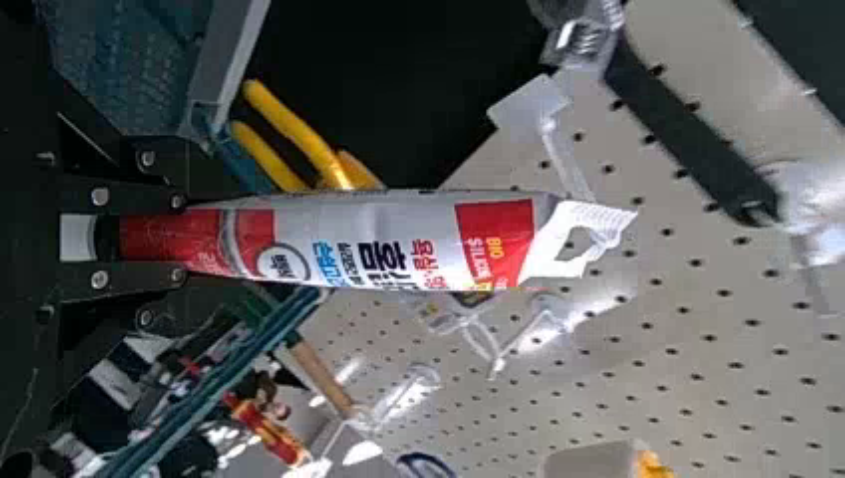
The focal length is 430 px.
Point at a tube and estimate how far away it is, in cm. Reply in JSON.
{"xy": [369, 239], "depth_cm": 9.7}
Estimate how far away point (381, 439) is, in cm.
59.2
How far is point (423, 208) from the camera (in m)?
0.093
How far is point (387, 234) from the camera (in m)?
0.095
